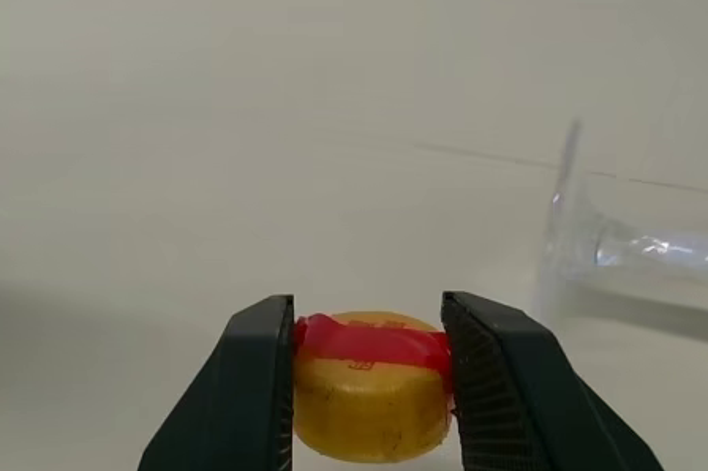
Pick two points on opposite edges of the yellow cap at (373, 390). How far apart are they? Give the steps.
Physical size ~ 2.3 cm
Edges: (373, 312), (373, 462)
Size in pixels = 462 - 312 = 150 px
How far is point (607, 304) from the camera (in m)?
0.221
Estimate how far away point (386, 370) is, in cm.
8.9
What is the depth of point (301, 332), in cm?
9.6
